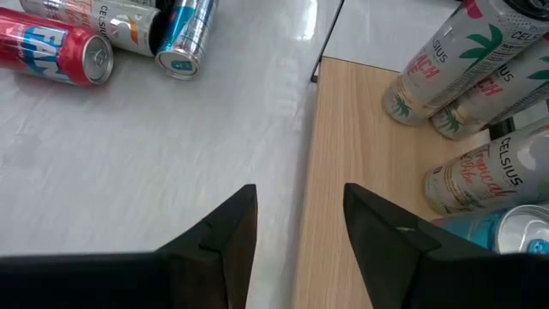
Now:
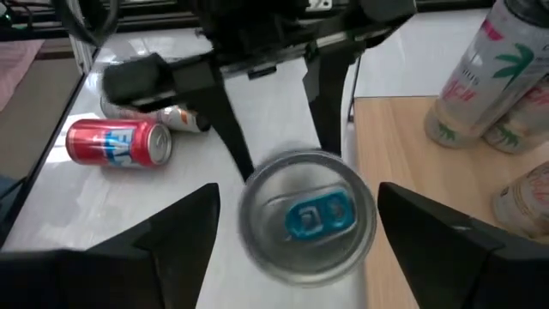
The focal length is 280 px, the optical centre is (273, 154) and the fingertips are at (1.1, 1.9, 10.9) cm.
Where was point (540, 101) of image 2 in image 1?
[489, 92]
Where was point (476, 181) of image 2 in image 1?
[415, 158]
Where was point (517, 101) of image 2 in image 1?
[470, 88]
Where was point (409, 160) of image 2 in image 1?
[362, 129]
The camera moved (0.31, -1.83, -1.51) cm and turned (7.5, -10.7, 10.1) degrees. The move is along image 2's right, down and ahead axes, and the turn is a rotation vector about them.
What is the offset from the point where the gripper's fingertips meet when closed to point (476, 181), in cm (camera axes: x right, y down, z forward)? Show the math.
Same point in image 1: (415, 158)
Lens distortion: small
Corrected for the turn = (415, 158) rotated by (-7.5, 10.7, -10.1) degrees = (491, 164)
Shift in y = 164 - 181 = -17 px
Pixels from centre = 164 - 154 = 10 px
Depth = (focal length × move down - pixels from centre × move ahead) / shift = (280 × (-1.83) - 10 × (-1.51)) / (-17) = (-512.4 - (-15.1)) / (-17) = -497.3 / (-17) = 29.3 cm
Right of the camera ≈ 21.6 cm
Down from the camera ≈ 2.8 cm
Offset = (right, down, depth) - fingertips = (21.6, 2.8, 29.3) - (1.1, 1.9, 10.9) = (20.5, 0.9, 18.4) cm
If I closed now, would that point be between the fingertips? no
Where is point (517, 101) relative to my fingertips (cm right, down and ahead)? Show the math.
Same point in image 1: (470, 88)
Lens distortion: small
Corrected for the turn = (470, 88) rotated by (-7.5, 10.7, -10.1) degrees = (538, 76)
Shift in y = 76 - 101 = -25 px
Pixels from centre = 76 - 154 = -78 px
Depth = (focal length × move down - pixels from centre × move ahead) / shift = (280 × (-1.83) - (-78) × (-1.51)) / (-25) = (-512.4 - 117.78) / (-25) = -630.18 / (-25) = 25.2 cm
Right of the camera ≈ 22.3 cm
Down from the camera ≈ -4.8 cm
Offset = (right, down, depth) - fingertips = (22.3, -4.8, 25.2) - (1.1, 1.9, 10.9) = (21.2, -6.7, 14.3) cm
If I closed now, would that point be between the fingertips? no
